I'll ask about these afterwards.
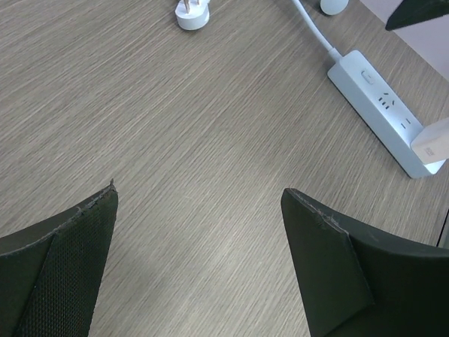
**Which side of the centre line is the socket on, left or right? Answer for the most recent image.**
Right

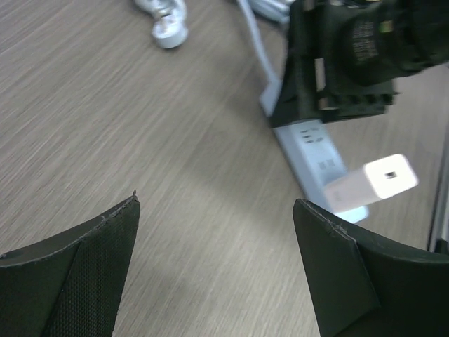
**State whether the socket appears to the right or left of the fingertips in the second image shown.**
Right

